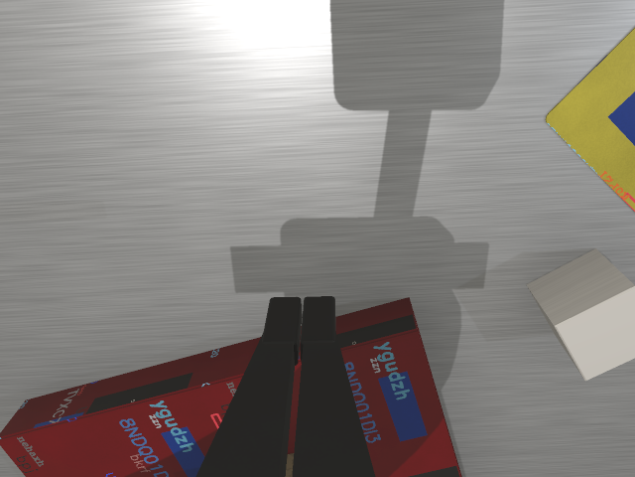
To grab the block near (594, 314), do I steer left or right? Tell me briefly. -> I'd say right.
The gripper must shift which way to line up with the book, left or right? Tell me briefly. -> Going by the photo, left.
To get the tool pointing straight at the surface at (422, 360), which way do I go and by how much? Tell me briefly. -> 0.052 m right and 0.070 m down, then it's aligned.
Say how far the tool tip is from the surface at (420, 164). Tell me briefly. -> Distance is 0.104 m.
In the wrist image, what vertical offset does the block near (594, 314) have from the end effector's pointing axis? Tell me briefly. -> Around 0.039 m down, I think.
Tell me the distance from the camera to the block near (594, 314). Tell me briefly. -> It's 0.224 m away.
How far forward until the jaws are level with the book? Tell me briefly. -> The book is 0.061 m ahead.
